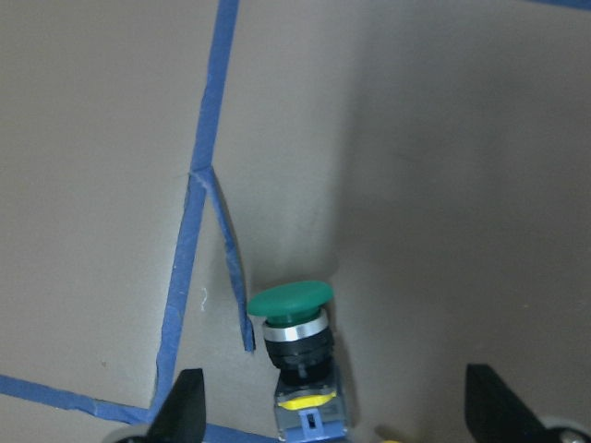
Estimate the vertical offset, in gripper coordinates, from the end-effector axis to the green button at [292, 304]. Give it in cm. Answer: 2.3cm up
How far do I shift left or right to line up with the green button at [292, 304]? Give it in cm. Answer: 1.5cm to the left
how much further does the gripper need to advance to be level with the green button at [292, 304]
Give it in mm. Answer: 17mm
